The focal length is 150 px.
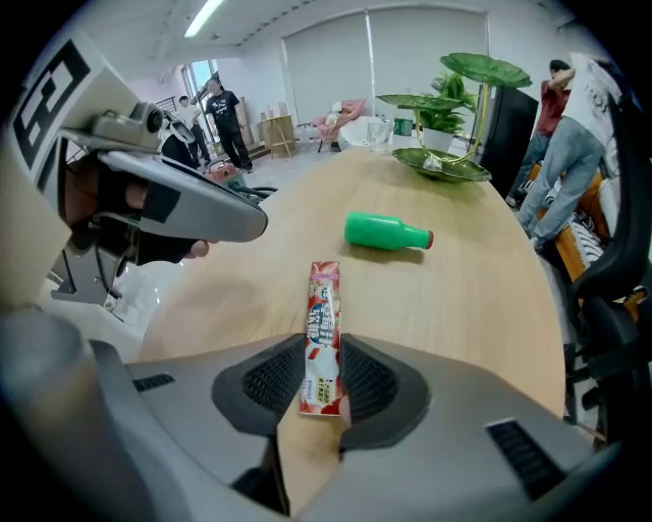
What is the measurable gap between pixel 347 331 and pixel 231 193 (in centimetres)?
13.2

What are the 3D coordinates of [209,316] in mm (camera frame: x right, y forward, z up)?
(-122, 133, -61)

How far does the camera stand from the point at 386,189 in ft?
0.87

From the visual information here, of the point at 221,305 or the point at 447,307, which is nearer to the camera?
the point at 447,307

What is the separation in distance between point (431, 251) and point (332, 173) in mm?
291

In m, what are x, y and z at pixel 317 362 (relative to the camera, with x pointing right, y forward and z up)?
(-0.006, 0.102, -0.078)

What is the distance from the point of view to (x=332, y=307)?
119 mm

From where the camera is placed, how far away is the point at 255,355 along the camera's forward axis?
2.73 inches

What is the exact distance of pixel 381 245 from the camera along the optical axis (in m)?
0.16

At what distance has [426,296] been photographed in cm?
12.5

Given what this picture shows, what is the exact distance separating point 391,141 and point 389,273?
1.789ft

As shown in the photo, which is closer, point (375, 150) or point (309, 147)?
point (375, 150)

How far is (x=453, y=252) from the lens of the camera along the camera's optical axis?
0.501 feet

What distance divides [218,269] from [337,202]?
0.673 feet

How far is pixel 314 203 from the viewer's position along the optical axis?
0.25m

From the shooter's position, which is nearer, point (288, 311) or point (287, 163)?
point (288, 311)

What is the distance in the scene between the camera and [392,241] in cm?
14.9
